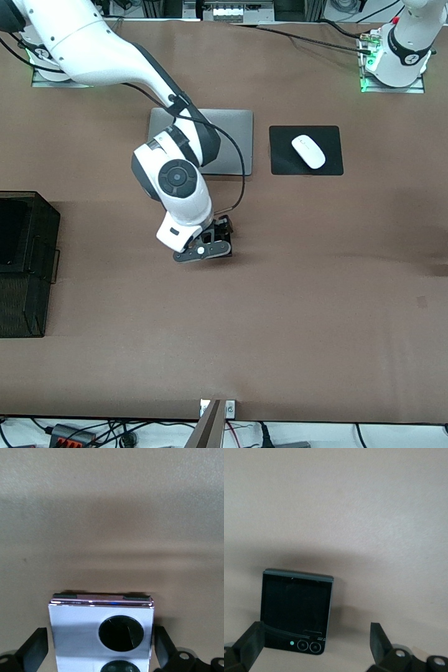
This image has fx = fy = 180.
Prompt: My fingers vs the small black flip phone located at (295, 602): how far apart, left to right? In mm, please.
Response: 24 left

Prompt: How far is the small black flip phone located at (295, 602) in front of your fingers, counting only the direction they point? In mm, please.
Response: 17

